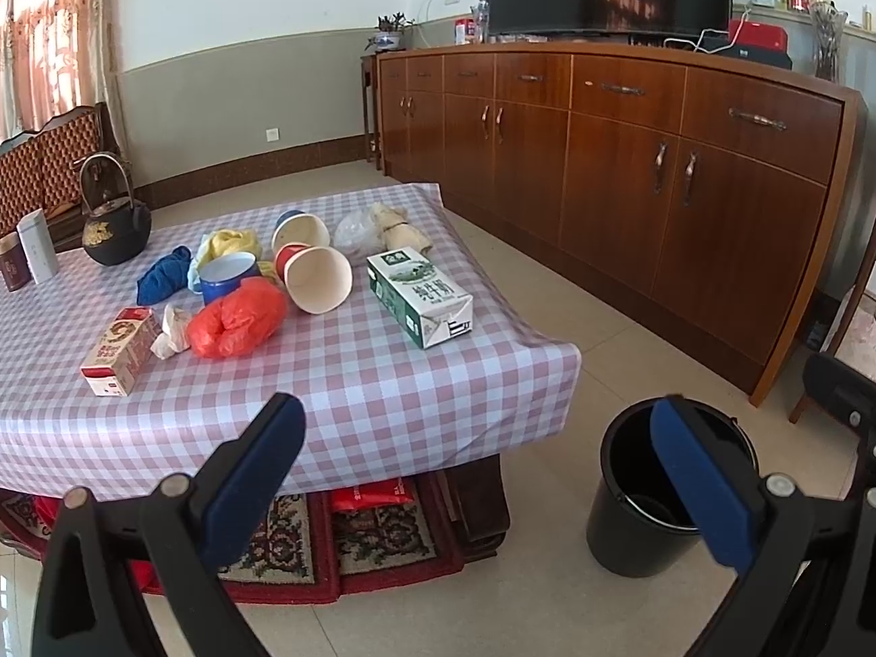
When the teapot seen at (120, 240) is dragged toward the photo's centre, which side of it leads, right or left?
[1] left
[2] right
[2] right
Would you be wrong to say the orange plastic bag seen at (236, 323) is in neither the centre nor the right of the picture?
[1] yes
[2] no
[2] no
